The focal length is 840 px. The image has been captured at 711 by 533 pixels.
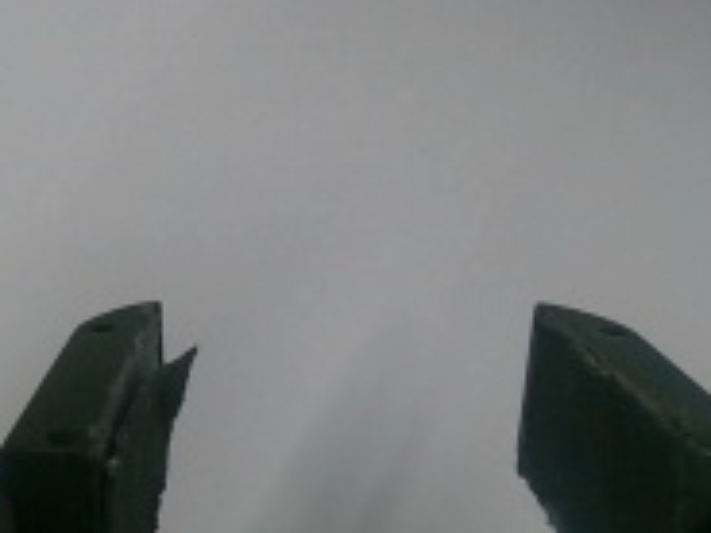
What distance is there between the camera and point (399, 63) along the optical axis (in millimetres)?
238

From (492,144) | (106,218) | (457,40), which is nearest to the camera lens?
(106,218)

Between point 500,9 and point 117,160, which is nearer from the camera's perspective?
point 117,160

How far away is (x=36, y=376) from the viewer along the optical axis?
0.167m

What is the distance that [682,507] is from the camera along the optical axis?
0.073m

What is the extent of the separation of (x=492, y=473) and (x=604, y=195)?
0.084m

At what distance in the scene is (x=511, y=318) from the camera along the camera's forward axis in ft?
0.625

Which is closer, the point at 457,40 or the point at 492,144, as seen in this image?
the point at 492,144

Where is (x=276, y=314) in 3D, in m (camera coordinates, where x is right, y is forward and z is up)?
(-0.018, 0.183, -0.011)

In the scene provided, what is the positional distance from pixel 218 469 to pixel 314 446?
20mm

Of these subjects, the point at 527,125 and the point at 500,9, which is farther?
the point at 500,9

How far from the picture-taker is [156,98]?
0.219 m

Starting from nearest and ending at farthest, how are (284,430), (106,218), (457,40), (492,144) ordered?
1. (284,430)
2. (106,218)
3. (492,144)
4. (457,40)

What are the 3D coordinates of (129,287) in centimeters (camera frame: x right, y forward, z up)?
(-5.1, 18.3, -0.5)

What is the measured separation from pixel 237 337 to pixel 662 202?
0.371 ft

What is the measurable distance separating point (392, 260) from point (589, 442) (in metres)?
0.111

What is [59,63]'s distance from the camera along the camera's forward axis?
0.223 metres

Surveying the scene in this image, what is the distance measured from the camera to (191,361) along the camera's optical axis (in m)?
0.173

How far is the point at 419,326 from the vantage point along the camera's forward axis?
0.611 ft

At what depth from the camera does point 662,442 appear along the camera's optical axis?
76 mm

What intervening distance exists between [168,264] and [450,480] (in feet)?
0.256

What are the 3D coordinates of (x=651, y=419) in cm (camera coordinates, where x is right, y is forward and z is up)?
(2.7, 7.8, -1.4)

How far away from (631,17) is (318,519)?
183 mm
